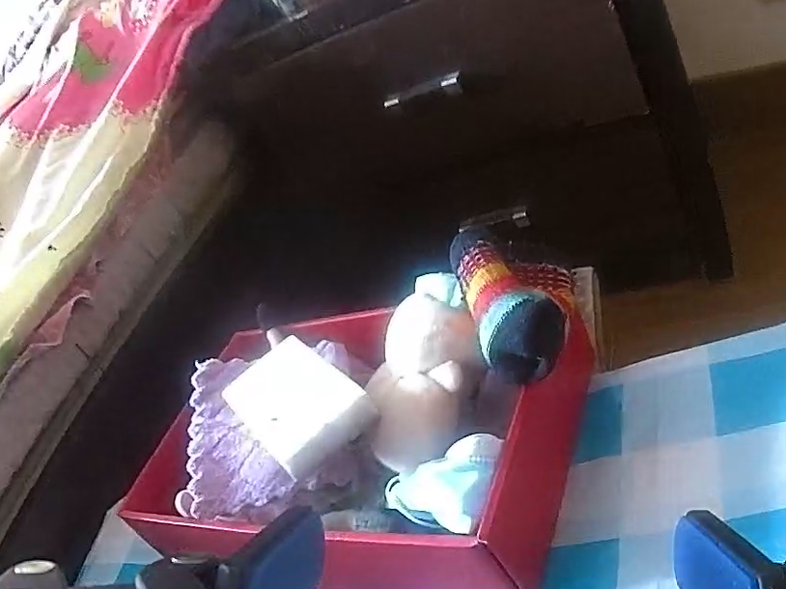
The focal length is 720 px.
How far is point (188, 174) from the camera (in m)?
0.805
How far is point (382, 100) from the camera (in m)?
0.794
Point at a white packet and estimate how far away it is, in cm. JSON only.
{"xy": [299, 408], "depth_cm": 39.2}
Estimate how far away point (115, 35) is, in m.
0.830
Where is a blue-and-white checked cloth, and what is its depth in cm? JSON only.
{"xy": [734, 457], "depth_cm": 38.0}
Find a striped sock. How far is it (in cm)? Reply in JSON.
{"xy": [512, 302], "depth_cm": 36.4}
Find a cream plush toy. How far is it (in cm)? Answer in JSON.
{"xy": [420, 399], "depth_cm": 38.9}
